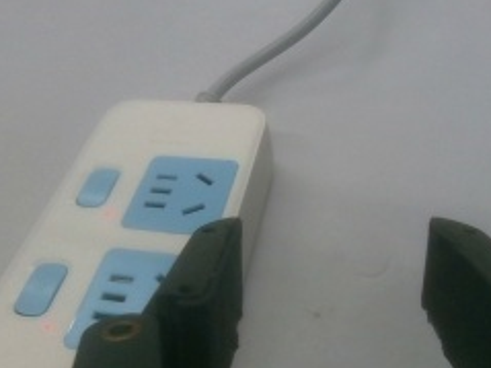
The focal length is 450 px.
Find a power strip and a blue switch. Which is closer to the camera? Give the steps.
Power strip: at (169, 173), depth ≈ 16.2 cm
Blue switch: at (38, 297), depth ≈ 13.6 cm
Comparison: 13.6 < 16.2
Closer: blue switch
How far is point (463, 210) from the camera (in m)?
0.18
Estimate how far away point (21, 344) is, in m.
0.13
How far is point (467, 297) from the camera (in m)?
0.08
